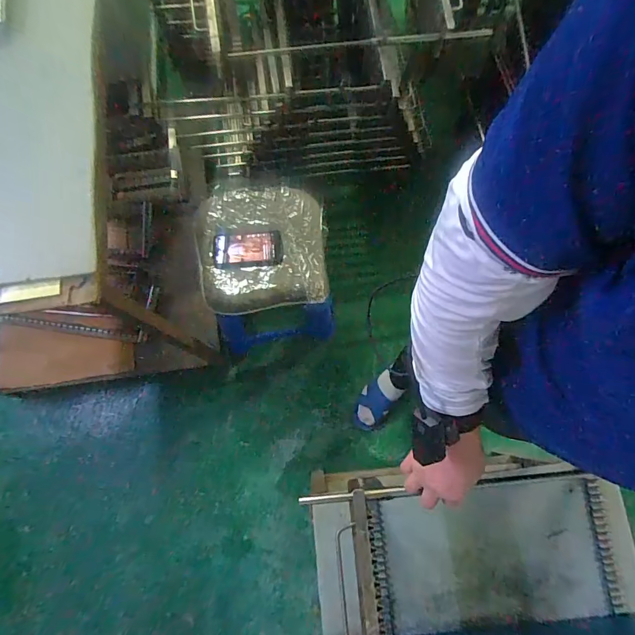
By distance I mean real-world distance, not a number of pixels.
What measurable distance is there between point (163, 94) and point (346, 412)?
1293mm

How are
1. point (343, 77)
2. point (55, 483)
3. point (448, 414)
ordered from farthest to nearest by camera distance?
point (55, 483), point (343, 77), point (448, 414)

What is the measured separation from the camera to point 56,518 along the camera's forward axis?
1.16 m

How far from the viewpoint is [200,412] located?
4.026ft

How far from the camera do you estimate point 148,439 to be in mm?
1237

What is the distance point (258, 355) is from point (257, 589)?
665mm

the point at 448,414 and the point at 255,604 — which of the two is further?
the point at 255,604

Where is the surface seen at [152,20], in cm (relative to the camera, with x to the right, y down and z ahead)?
(-50.6, -91.2, 120.5)

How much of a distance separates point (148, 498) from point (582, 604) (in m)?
1.11

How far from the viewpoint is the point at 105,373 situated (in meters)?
1.19

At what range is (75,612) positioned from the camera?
1.07 metres

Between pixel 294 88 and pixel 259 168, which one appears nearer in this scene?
pixel 294 88

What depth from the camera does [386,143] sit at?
1.17m

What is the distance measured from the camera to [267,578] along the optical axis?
112.6cm

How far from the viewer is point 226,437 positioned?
1212mm

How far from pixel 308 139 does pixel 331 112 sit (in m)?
0.12

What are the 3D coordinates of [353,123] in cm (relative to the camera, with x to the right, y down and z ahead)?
(9.9, -53.1, 107.3)

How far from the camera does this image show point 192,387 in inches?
48.00

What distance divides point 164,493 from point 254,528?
29.2 centimetres

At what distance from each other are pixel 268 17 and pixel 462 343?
120.4 centimetres

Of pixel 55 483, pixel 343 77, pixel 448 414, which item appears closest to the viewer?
pixel 448 414

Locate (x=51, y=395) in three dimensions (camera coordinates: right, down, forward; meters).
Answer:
(-0.837, 0.244, 1.233)

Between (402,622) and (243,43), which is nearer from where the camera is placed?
(402,622)
